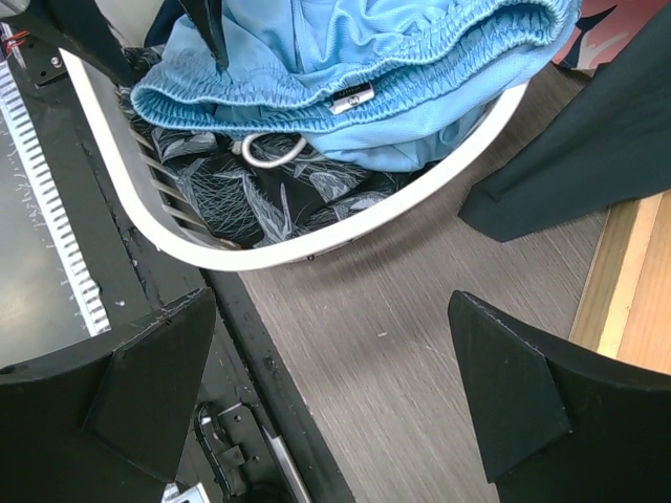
The estimated depth of the point at 640,94 from the camera is 25.0 cm.
Measured from the camera, the point at 301,84 is 30.2 cm away.
The depth at the point at 19,178 is 44.2 cm.
In this photo, of the point at 463,147 and the point at 219,177, the one closer to the camera is the point at 463,147.
The point at 100,143 is at a depth of 27.0 cm.
The point at 146,85 lies at roughly 27.4 cm from the camera.
